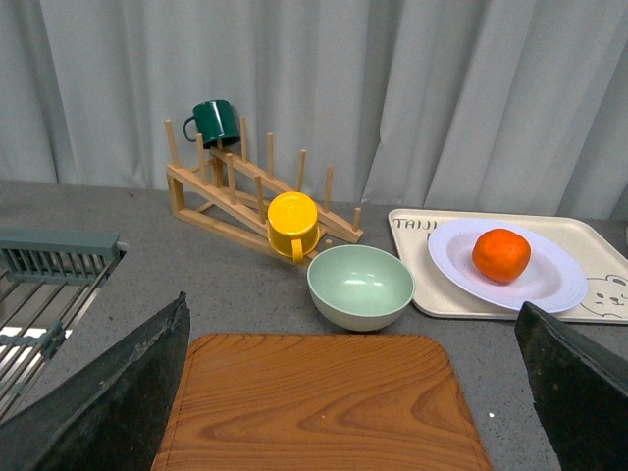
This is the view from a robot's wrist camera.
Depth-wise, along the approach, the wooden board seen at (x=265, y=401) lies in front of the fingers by eighteen centimetres.
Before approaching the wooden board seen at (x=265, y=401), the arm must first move six centimetres left and twenty-seven centimetres down.
